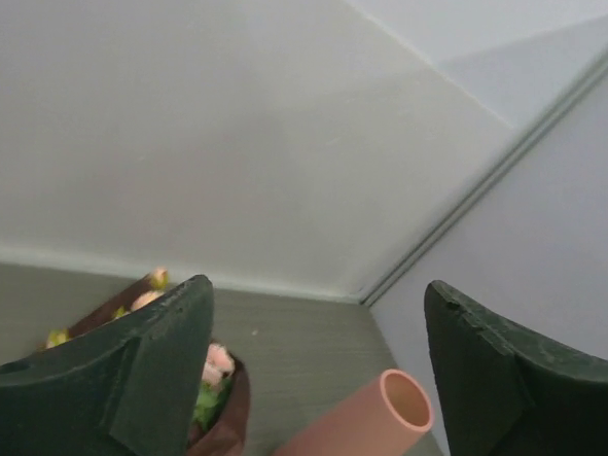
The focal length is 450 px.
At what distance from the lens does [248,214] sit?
0.838 metres

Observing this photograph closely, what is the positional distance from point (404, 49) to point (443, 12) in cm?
7.9

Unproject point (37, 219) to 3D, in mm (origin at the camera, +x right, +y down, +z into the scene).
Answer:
(-402, -12, 686)

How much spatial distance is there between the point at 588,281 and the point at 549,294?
0.249 feet

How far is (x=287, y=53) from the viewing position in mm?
639

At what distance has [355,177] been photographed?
0.872m

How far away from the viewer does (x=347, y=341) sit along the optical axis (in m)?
1.028

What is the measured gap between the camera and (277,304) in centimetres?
98.2

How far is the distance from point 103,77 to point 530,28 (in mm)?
701

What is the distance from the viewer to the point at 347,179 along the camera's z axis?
86.7 cm

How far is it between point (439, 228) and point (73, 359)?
3.473 ft

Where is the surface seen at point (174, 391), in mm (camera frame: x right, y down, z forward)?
(-31, 39, 106)

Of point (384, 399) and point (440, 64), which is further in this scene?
point (440, 64)

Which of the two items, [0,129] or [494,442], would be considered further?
[0,129]

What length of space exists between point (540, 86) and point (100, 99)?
0.808 metres

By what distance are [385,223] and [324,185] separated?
0.739ft

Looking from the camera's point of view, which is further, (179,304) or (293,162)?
(293,162)

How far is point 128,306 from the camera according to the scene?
698mm

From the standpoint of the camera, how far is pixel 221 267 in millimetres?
913

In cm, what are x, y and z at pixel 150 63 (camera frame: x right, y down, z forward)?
(-19.8, -21.3, 58.4)

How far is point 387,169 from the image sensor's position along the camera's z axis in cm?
88.7

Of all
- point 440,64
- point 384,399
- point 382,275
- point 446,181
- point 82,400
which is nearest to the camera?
point 82,400

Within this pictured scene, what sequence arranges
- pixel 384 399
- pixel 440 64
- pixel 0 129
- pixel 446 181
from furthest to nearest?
pixel 446 181, pixel 440 64, pixel 0 129, pixel 384 399
